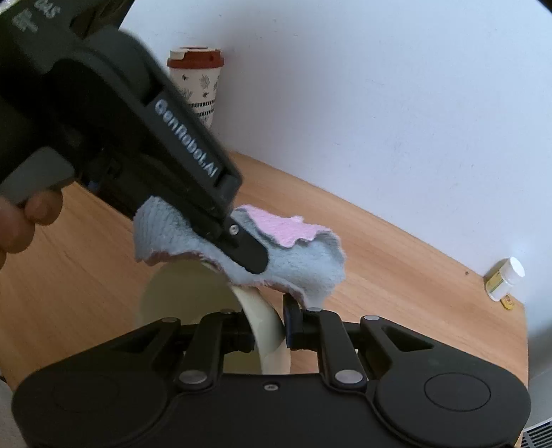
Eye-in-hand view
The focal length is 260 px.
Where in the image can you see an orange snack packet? There isn't an orange snack packet in this view.
Point to the table, then give the depth in cm. (x=398, y=263), 39 cm
